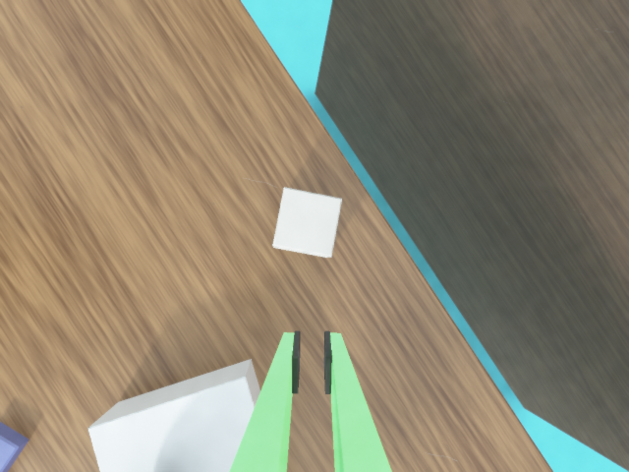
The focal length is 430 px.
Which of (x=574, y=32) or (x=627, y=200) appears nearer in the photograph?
(x=574, y=32)

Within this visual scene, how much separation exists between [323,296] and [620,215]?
1.290ft

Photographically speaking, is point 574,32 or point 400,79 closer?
point 574,32

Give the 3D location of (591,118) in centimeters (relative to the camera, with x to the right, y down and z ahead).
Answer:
(30.4, -12.9, 47.0)

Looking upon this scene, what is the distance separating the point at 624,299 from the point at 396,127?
53.3 centimetres

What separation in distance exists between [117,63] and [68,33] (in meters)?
0.049

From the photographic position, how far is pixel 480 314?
45.74 inches

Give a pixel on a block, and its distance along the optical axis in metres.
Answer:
[307,222], 0.332 metres

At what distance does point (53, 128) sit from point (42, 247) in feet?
0.336

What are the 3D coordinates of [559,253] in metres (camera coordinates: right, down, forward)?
(0.384, 0.027, 0.670)

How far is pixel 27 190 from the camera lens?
363 millimetres

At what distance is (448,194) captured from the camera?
898 millimetres

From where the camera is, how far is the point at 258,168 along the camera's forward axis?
379 mm

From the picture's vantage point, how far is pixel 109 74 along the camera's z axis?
1.228 ft

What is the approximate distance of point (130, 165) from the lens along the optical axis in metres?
0.371

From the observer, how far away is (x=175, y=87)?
378 millimetres

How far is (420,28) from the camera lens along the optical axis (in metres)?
0.648

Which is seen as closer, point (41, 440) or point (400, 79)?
point (41, 440)
